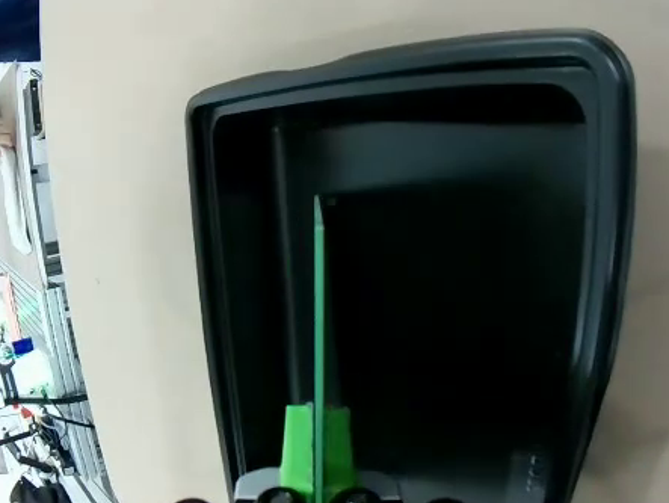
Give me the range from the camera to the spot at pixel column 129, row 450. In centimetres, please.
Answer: 42.3 centimetres or so.
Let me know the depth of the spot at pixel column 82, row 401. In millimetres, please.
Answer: Estimated at 1353 millimetres.
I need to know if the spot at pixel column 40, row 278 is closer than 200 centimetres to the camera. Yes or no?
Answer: yes
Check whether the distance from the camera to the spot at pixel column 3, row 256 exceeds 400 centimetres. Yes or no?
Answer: no
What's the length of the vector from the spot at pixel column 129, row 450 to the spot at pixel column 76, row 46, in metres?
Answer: approx 0.333 metres
